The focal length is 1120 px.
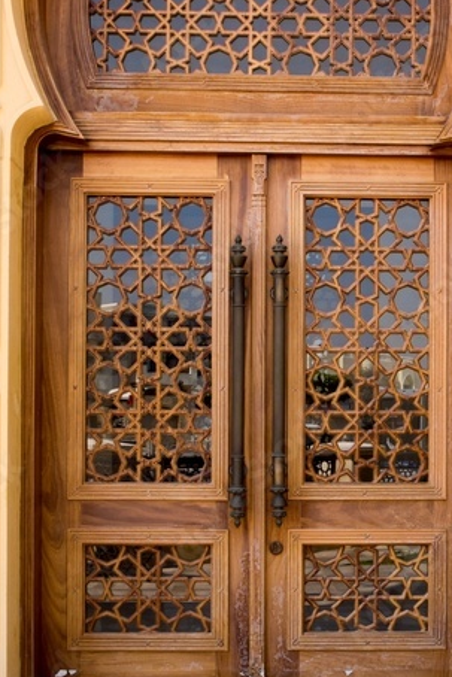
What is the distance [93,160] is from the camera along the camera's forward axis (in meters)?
5.20

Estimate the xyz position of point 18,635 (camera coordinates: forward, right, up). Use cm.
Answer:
(495, -89, -128)

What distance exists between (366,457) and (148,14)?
89.6 inches

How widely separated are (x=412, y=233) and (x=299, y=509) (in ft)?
4.52

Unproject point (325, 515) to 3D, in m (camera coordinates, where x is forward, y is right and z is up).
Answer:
(5.16, 0.46, -0.81)

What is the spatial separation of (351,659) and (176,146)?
247 cm

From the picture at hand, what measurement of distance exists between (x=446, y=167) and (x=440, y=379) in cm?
99

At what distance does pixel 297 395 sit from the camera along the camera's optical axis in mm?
5140

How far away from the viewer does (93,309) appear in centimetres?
520

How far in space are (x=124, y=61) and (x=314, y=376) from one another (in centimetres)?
169

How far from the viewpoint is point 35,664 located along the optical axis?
16.9ft

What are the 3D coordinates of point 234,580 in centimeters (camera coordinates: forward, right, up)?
(516, 4, -110)

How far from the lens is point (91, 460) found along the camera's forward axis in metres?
5.20

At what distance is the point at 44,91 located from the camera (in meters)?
4.93

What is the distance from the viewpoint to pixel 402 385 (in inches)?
203

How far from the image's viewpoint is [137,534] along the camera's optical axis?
516cm

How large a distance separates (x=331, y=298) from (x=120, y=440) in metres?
1.17

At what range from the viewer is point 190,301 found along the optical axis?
204 inches
